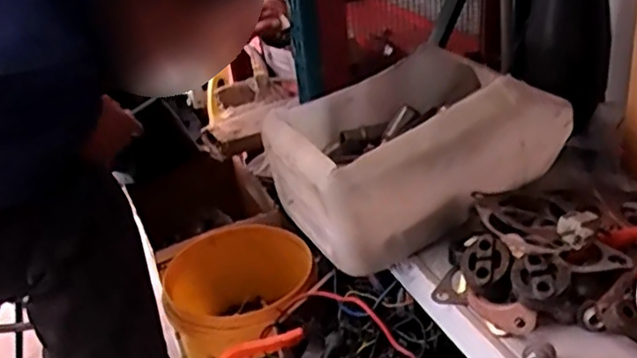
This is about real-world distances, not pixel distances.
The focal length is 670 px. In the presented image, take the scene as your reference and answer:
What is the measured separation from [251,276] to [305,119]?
46.9 centimetres

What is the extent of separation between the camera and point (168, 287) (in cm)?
114.4

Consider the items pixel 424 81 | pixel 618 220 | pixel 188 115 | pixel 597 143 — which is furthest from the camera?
pixel 188 115

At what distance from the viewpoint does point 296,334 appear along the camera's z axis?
93.3cm

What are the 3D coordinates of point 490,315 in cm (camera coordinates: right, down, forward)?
(16.8, 13.3, 64.7)

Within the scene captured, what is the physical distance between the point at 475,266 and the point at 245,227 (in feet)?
1.95

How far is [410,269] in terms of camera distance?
0.74 metres

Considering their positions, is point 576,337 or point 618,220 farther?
point 618,220

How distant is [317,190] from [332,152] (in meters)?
0.20

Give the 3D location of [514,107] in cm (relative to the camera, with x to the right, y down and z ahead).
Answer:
(21.3, -7.8, 72.4)

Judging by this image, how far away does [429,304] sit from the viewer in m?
0.70

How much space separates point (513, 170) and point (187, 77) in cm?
82.1

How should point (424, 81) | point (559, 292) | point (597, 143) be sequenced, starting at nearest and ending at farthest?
point (559, 292) < point (597, 143) < point (424, 81)

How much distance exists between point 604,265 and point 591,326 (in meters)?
0.07

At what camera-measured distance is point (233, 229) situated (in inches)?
46.18

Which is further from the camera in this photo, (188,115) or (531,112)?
(188,115)

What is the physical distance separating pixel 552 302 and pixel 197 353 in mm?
630

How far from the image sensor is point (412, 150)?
70.7 cm

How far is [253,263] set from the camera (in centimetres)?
122.0

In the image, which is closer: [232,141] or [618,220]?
[618,220]

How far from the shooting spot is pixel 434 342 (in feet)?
2.73

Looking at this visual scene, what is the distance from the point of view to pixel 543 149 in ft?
2.56

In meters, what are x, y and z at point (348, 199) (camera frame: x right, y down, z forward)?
(0.030, 0.021, 0.683)
